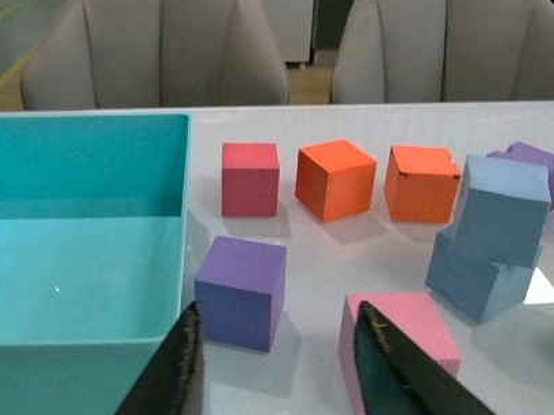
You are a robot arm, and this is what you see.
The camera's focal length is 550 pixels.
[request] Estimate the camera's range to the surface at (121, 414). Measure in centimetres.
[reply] approx. 7.1 centimetres
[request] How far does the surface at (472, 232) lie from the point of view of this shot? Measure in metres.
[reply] approx. 0.439 metres
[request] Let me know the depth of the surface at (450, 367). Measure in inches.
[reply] approx. 14.0 inches
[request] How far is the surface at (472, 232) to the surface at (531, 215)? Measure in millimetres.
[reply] approx. 43 millimetres
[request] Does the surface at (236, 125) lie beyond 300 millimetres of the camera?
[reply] yes
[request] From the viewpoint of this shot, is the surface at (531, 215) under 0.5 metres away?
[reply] yes
